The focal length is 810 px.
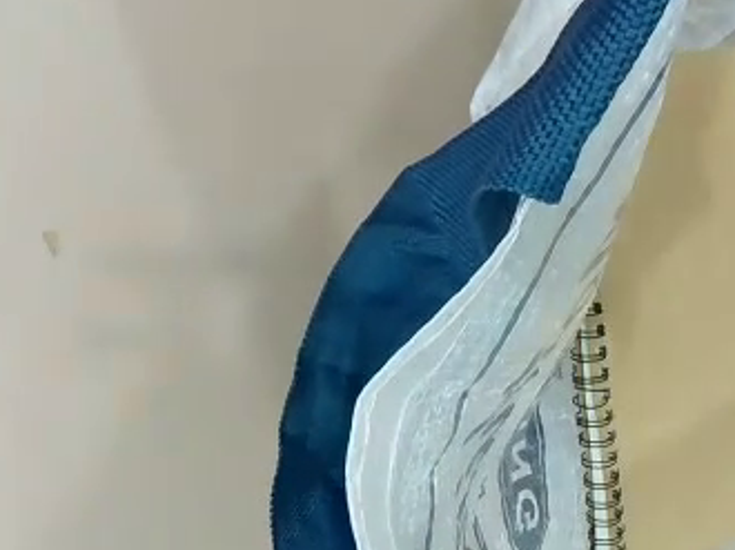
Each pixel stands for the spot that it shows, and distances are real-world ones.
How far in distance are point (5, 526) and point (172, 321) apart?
0.436 ft

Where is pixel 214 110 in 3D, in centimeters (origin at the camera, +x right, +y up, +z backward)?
(-7.1, 7.7, -36.8)

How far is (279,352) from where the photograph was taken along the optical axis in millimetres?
370

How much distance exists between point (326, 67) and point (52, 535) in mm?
259

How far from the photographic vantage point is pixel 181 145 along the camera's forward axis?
36.6 centimetres

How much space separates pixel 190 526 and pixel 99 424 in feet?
0.21

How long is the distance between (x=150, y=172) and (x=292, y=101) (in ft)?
0.24

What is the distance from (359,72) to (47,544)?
0.890ft

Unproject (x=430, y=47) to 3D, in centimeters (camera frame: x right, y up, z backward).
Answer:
(2.9, 10.9, -37.7)

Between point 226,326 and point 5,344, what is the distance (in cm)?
10.8

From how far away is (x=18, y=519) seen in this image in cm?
35.7

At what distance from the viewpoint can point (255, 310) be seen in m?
0.37

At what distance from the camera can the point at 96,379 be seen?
36.2cm

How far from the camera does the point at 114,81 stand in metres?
0.36

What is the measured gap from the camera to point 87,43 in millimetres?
361

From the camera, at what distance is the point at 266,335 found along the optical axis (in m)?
0.37

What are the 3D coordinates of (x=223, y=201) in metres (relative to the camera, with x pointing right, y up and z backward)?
(-0.066, 0.034, -0.368)

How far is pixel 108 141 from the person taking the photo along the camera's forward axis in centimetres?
36.3
